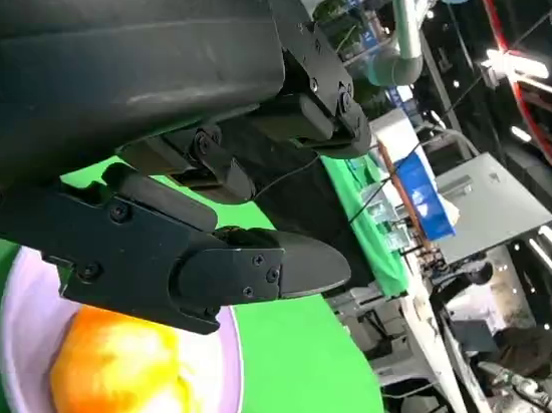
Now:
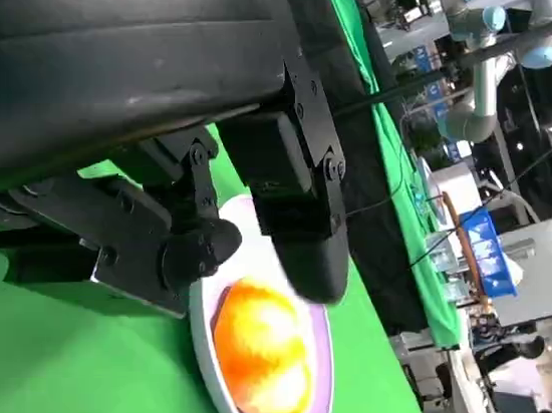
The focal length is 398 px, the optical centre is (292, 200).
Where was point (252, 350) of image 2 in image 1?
[93, 393]
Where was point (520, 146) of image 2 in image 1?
[456, 84]
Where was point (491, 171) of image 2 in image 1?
[432, 112]
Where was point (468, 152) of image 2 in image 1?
[409, 96]
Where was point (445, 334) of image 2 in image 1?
[392, 283]
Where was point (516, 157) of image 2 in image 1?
[453, 95]
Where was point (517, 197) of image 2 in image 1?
[457, 134]
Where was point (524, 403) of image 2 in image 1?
[478, 327]
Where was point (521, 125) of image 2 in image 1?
[455, 63]
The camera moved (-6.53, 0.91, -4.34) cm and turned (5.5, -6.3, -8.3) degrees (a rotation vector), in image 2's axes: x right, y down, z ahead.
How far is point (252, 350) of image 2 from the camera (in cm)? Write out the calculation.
In image 1: (93, 393)
Lens distortion: small
Corrected for the turn = (93, 393) rotated by (-5.5, 6.3, 8.3) degrees = (109, 403)
Disparity in x = 109 − 252 = -143 px
Pixels from centre = 109 − 292 = -183 px
Depth = (focal length × move right − pixels from centre × move ahead) / disparity = (398 × (-6.53) − (-183) × (-4.34)) / (-143) = (-2598.94 − 794.22) / (-143) = -3393.16 / (-143) = 23.7 cm
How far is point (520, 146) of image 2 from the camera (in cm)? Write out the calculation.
In image 1: (456, 84)
Lens distortion: small
Corrected for the turn = (456, 84) rotated by (-5.5, 6.3, 8.3) degrees = (519, 148)
Disparity in y = 148 − 146 = 2 px, too small to triangulate
Depth ≈ 535.0 cm
